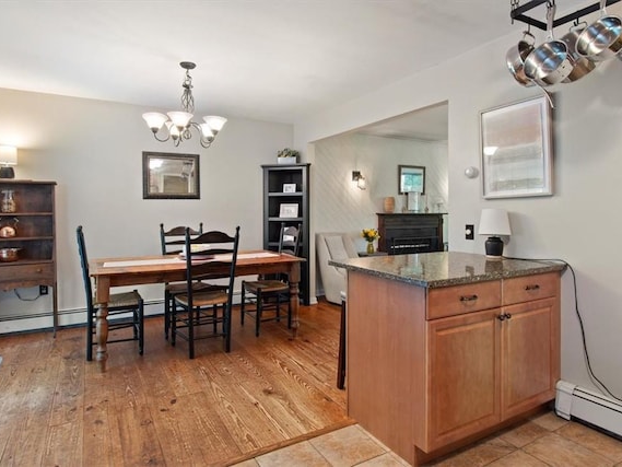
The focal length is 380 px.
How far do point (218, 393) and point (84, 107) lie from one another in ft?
11.1

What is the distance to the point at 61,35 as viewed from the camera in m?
2.60

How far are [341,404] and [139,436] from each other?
1174 millimetres

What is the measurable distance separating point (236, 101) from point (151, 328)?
2619 mm

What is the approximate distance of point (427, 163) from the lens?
659cm

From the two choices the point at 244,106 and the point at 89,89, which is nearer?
the point at 89,89

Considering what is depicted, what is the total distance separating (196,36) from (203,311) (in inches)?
120

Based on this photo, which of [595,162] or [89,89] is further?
[89,89]

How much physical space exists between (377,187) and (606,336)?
4217 millimetres

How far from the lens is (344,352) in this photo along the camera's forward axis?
2.59 metres

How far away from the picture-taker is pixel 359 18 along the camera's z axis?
7.92 feet

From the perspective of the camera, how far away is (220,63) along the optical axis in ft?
10.3

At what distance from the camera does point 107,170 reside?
167 inches

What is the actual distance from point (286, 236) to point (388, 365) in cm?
291

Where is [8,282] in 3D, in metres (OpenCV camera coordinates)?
(-2.78, 0.45, 3.51)

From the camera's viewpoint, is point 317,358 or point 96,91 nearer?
point 317,358

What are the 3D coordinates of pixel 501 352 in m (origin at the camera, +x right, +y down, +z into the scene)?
(0.97, 0.61, 1.98)

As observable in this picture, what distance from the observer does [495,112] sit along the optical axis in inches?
103

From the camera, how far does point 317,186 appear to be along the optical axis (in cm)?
549

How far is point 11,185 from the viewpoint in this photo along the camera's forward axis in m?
3.76

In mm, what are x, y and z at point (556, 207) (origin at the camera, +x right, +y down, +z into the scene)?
(1483, -158, 2338)

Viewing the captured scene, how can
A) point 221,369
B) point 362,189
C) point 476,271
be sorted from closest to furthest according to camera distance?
point 476,271, point 221,369, point 362,189

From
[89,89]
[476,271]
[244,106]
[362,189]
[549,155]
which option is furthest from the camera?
[362,189]
